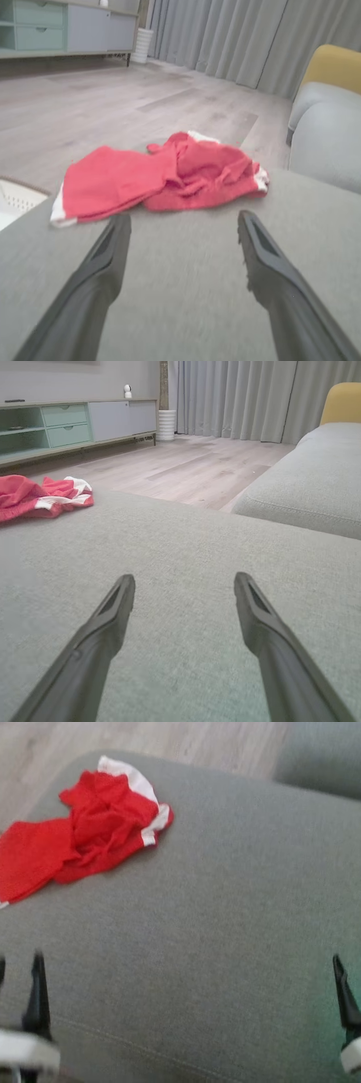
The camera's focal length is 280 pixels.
Checking: how far is the spot at pixel [55, 135] from the garment at [165, 178]? I need it in cm. Just the number.
115.4
Could you work out the distance between the spot at pixel [221, 5] and the spot at pixel [337, 41]? I need it in cm. Just the number.
144.5
For this image, is the camera closer to the spot at pixel [338, 273] or not, when compared with the spot at pixel [55, 135]? Yes or no?
yes
Which one is more in the foreground, the spot at pixel [337, 41] or the garment at [165, 178]?
garment at [165, 178]
What is the distance between the camera and the spot at pixel [183, 237]? I need it in cm. Just the number.
29.0
Could you estimate how far the spot at pixel [218, 319] is from the camera? I need it in cm. Just the number.
21.8
Which object, the spot at pixel [221, 5] or the spot at pixel [126, 356], has more distance to the camera?
spot at pixel [221, 5]
